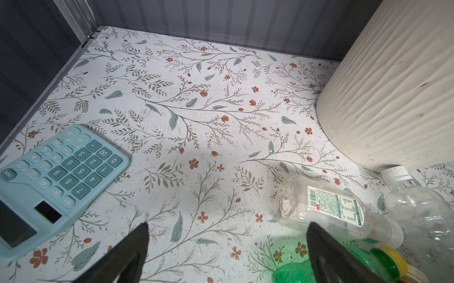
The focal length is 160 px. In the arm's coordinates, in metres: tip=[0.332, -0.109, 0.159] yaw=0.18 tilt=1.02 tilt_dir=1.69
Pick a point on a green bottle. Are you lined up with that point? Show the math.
Green bottle: at (382, 260)
Going straight down, the gripper lands at: (214, 241)
Error right in the picture: about 0.201 m
Error up in the picture: about -0.021 m
Picture right, in the arm's axes = (cos(yaw), sin(yaw)) = (cos(0.18), sin(0.18)) = (0.984, 0.179)
Picture up, in the arm's axes = (-sin(yaw), cos(yaw)) = (-0.179, 0.984)
Move = error right * picture right + error up * picture up = 0.201 * (0.984, 0.179) + (-0.021) * (-0.179, 0.984) = (0.202, 0.015) m
New position = tip + move = (0.332, -0.109) + (0.202, 0.015) = (0.534, -0.094) m
Length of the move = sqrt(0.202^2 + 0.015^2) = 0.203 m
Lined up (within 0.02 m)? 0.203 >= 0.02, so no
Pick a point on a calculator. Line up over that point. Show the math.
Calculator: at (51, 183)
Going straight down, the gripper lands at: (214, 241)
Error right in the picture: about -0.215 m
Error up in the picture: about 0.062 m
Picture right, in the arm's axes = (cos(yaw), sin(yaw)) = (cos(0.18), sin(0.18)) = (0.984, 0.179)
Picture up, in the arm's axes = (-sin(yaw), cos(yaw)) = (-0.179, 0.984)
Move = error right * picture right + error up * picture up = -0.215 * (0.984, 0.179) + 0.062 * (-0.179, 0.984) = (-0.223, 0.023) m
New position = tip + move = (0.332, -0.109) + (-0.223, 0.023) = (0.109, -0.086) m
Length of the move = sqrt((-0.223)^2 + 0.023^2) = 0.224 m
Already lined up (within 0.02 m)? 0.224 >= 0.02, so no
